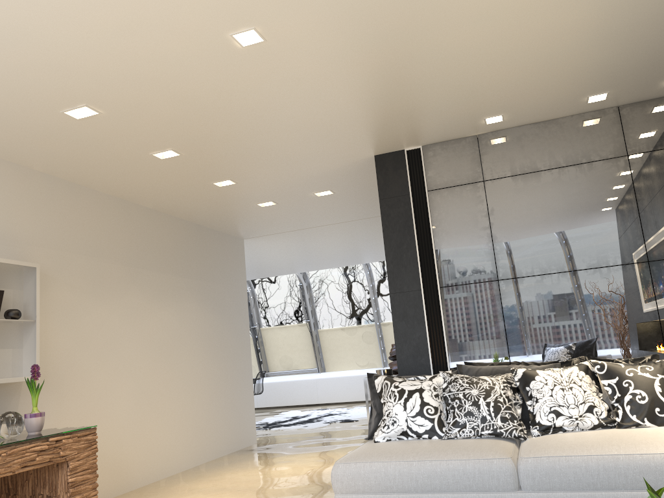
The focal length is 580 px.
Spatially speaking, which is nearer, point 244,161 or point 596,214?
point 596,214

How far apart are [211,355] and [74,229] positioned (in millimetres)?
2568

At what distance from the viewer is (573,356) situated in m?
4.59

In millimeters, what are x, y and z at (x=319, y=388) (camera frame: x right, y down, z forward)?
(-289, 3184, 13164)

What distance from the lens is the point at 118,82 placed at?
3.62 m

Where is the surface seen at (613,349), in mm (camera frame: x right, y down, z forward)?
(2207, 785, 4505)

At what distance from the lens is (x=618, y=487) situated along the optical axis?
10.4ft

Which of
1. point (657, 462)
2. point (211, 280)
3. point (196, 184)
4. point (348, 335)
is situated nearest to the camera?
point (657, 462)

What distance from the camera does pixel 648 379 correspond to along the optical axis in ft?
12.6

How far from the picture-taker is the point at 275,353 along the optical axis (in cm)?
1402

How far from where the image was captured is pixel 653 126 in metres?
4.64

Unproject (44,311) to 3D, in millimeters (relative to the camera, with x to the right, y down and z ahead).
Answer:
(-2422, 527, 4843)

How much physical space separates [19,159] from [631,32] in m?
4.61

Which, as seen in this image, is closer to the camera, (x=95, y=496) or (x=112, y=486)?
(x=95, y=496)

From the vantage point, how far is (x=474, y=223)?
16.4ft

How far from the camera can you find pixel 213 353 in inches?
286

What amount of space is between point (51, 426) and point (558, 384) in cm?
398

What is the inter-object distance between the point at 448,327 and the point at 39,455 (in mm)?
3208

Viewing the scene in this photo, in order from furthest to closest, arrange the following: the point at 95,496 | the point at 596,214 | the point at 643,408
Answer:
1. the point at 596,214
2. the point at 95,496
3. the point at 643,408

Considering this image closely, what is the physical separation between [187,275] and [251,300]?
22.6 ft

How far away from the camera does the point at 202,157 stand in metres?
5.04

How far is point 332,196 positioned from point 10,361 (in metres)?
3.67

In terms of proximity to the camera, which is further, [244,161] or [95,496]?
[244,161]
